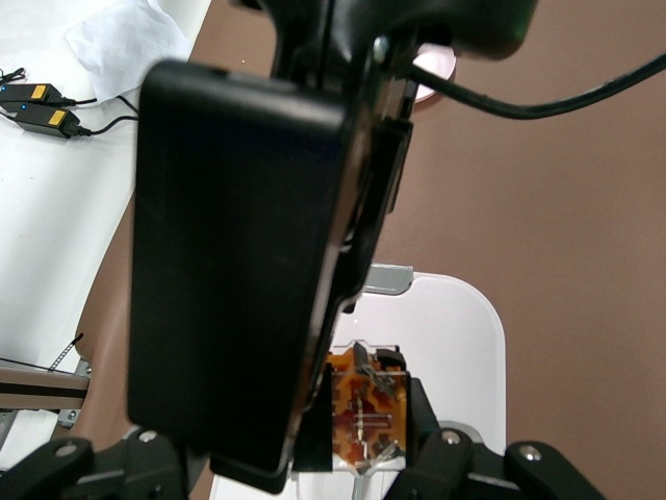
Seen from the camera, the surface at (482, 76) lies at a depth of 65.3 cm.
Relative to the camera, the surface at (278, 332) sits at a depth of 8.4 cm.
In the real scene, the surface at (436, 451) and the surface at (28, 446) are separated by 65.9 cm, point to point.
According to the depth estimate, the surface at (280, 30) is 8.4 cm from the camera.
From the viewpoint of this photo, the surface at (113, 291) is 59.4 cm away.
